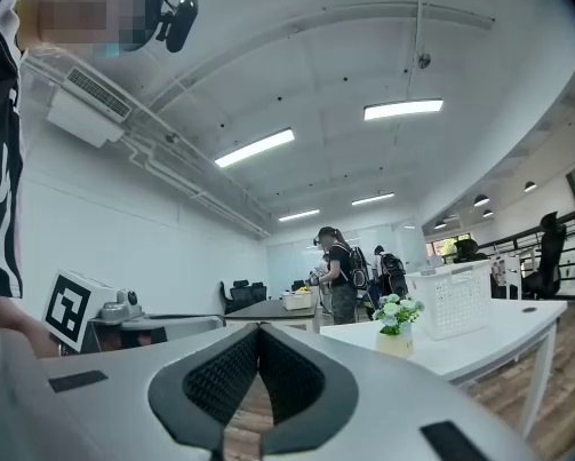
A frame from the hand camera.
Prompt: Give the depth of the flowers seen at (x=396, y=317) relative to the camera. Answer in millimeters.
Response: 386

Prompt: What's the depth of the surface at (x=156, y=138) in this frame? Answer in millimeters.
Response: 1950

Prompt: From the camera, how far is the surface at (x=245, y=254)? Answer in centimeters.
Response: 503.5

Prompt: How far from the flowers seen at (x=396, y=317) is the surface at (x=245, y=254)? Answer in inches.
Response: 194.0

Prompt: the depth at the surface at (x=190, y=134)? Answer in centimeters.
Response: 254.9

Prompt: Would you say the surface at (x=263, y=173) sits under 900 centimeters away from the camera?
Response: yes

